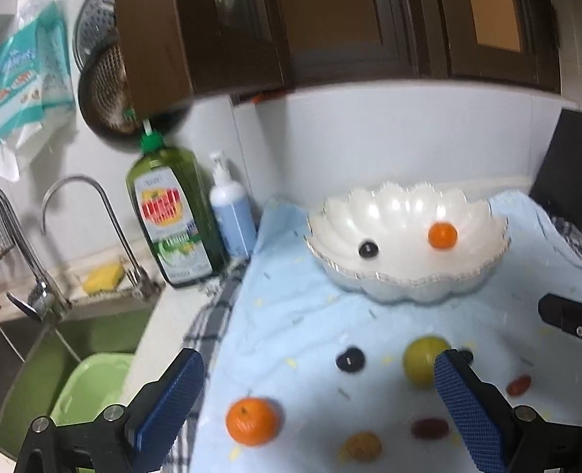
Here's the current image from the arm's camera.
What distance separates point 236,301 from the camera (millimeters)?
395 millimeters, roughly.

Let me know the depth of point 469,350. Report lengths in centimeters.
Estimated at 24.3 centimeters.

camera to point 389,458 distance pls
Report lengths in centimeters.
Approximately 17.7 centimeters.

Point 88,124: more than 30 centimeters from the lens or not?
yes

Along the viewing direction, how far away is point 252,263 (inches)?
Looks like 18.4 inches.

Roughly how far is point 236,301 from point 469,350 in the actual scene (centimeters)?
My estimate is 29.6 centimeters.

